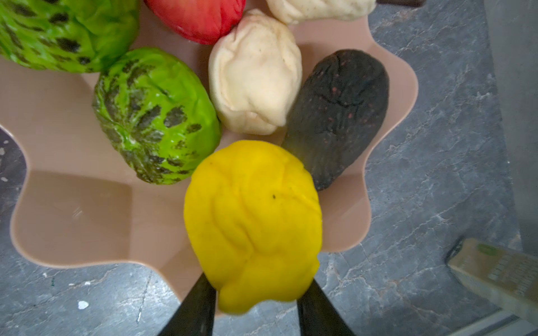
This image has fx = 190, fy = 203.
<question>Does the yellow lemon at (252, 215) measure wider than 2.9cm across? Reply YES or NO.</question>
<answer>YES</answer>
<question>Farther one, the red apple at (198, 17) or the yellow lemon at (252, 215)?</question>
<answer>the red apple</answer>
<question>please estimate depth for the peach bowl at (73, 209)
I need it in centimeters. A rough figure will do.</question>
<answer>roughly 11cm</answer>
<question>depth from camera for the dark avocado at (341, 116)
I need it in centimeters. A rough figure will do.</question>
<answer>roughly 10cm</answer>
